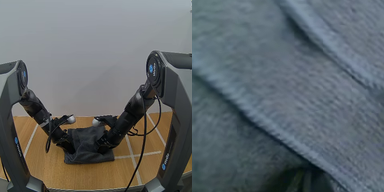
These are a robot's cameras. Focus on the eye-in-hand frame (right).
The towel at [320, 53] appears at a camera distance of 12.3 cm.
From the viewpoint of this photo, pixel [274, 133] is 11.8 cm away.
The straight-line distance between the towel at [320, 53] and pixel [260, 27] is 2.2 cm.
The range from the camera to pixel [260, 27] is 11.8 cm.
As the crow flies, pixel [237, 92] to pixel [373, 172] is 5.7 cm.
The distance separating pixel [274, 133] and pixel [275, 75] is roughly 1.9 cm.
